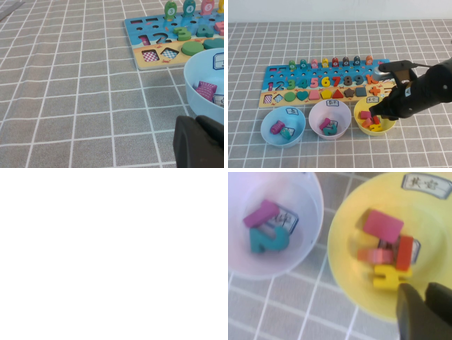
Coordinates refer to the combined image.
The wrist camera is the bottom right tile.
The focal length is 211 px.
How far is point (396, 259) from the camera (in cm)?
20.2
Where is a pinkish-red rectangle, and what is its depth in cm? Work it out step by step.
Position in the image: (383, 225)
Endpoints: (367, 220), (399, 233)
Apparent size = √((399 - 367)² + (233 - 220)²) = 35 px
Actual size ≈ 3.2 cm
Depth = focal length × actual size / apparent size = 211 × 3.2 / 35 = 19.3 cm
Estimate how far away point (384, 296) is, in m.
0.20
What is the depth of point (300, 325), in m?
0.23
